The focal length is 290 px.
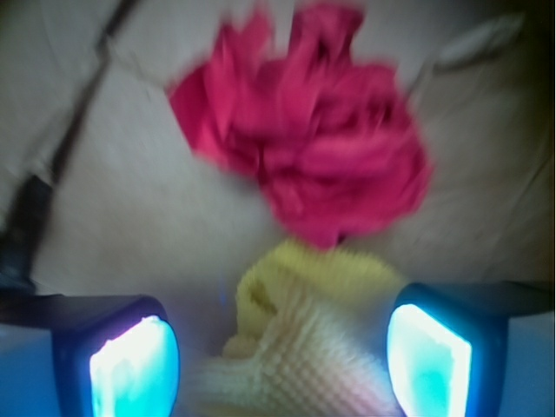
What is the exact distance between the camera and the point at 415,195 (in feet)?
0.221

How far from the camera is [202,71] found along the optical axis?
0.062 meters

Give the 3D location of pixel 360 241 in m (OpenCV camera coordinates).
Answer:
(0.033, 0.010, 0.098)

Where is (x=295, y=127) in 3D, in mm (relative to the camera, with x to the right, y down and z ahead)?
(6, -17, 55)

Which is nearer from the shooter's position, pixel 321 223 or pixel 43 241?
pixel 321 223

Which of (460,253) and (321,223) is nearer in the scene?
(321,223)

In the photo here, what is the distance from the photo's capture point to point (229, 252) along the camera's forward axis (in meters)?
0.101

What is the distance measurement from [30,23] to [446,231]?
0.167 meters

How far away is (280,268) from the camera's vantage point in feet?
0.269

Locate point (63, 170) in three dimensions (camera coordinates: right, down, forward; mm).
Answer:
(-72, -15, 99)

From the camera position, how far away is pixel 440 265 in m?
0.097

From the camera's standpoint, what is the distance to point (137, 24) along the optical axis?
0.301 feet

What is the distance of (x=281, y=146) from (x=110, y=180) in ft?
0.229

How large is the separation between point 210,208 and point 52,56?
0.079 metres

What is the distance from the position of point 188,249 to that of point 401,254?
0.074m

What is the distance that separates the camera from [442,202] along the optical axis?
3.70 inches

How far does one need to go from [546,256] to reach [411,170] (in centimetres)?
6.9

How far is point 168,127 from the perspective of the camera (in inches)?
3.80

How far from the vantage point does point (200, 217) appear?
10.0cm

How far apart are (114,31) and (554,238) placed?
16.5cm
